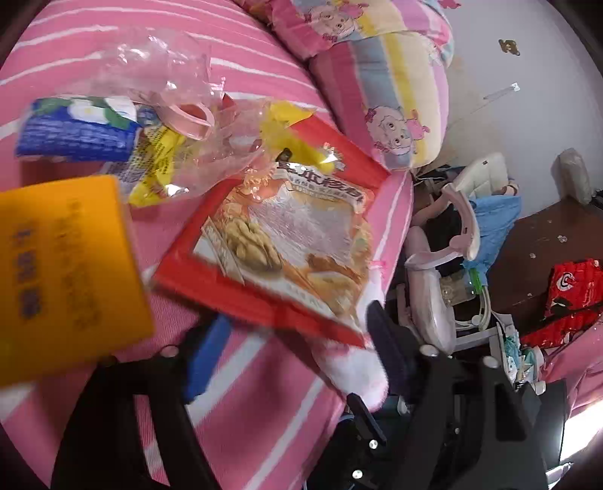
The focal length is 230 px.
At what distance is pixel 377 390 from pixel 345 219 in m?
0.171

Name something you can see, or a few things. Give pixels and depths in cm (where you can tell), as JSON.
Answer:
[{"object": "red snack bag", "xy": [286, 241], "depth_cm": 14.9}, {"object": "orange box", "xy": [64, 271]}, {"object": "yellow wrapper", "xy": [158, 166], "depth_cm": 10.2}, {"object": "blue packet", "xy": [75, 132]}]

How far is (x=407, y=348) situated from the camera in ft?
0.260

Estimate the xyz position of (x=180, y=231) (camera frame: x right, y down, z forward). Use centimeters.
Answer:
(-6.8, -0.8, 11.8)

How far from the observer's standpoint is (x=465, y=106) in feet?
3.341

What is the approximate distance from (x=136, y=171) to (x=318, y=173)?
142 millimetres

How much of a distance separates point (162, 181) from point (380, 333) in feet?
0.432

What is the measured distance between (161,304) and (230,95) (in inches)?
8.21

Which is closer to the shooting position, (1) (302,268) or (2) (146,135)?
(2) (146,135)

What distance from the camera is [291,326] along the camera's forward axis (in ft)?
0.351

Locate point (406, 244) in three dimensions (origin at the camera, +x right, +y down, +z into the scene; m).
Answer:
(0.401, -0.003, 0.811)

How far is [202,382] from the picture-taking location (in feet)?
0.237

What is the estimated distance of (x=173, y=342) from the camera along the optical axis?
3.64 inches

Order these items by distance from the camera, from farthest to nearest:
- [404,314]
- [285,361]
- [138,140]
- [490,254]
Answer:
[490,254]
[404,314]
[285,361]
[138,140]

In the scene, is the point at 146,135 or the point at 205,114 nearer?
the point at 146,135

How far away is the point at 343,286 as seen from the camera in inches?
5.94

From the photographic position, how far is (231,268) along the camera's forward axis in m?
0.108

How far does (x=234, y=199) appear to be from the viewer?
0.135 meters
